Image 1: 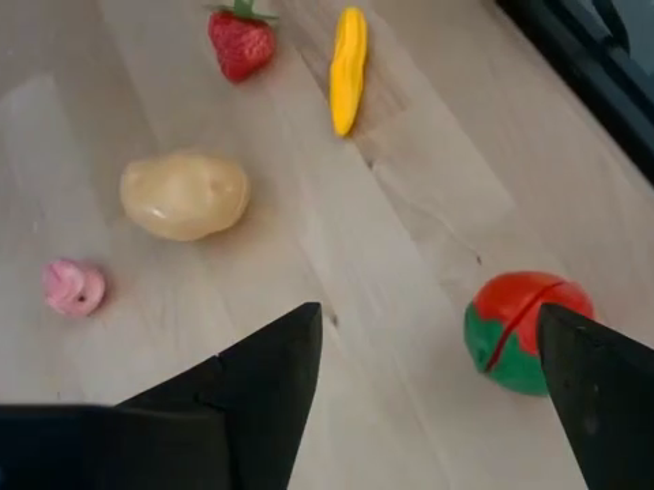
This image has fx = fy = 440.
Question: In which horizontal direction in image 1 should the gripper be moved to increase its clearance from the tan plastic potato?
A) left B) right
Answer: B

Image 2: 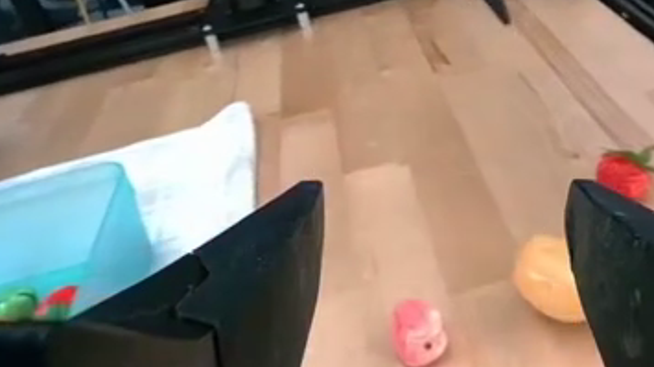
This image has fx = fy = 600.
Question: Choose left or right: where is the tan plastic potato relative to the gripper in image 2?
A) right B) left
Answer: A

